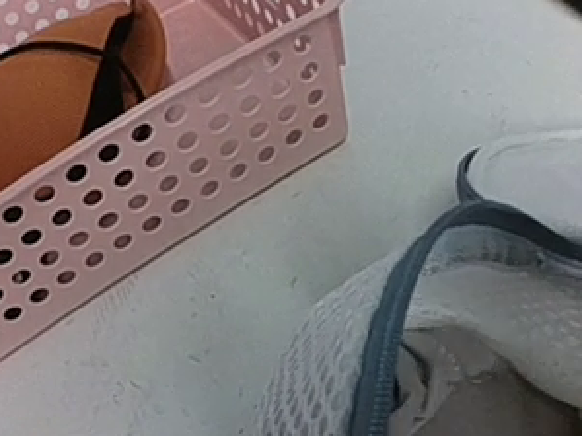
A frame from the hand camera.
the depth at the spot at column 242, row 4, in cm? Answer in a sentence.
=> Measured from the camera, the spot at column 242, row 4 is 36.9 centimetres away.
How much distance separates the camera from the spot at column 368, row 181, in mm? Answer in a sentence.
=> The range from the camera to the spot at column 368, row 181 is 305 millimetres.
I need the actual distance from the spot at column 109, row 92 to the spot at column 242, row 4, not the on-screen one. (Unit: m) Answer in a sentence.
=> Taking depth into account, the spot at column 109, row 92 and the spot at column 242, row 4 are 0.101 metres apart.
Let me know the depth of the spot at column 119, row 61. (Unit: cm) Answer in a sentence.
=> Measured from the camera, the spot at column 119, row 61 is 30.8 centimetres away.
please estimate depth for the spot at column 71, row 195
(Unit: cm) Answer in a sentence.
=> Relative to the camera, the spot at column 71, row 195 sits at a depth of 25.3 centimetres.
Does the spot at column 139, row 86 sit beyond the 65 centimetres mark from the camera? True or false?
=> False
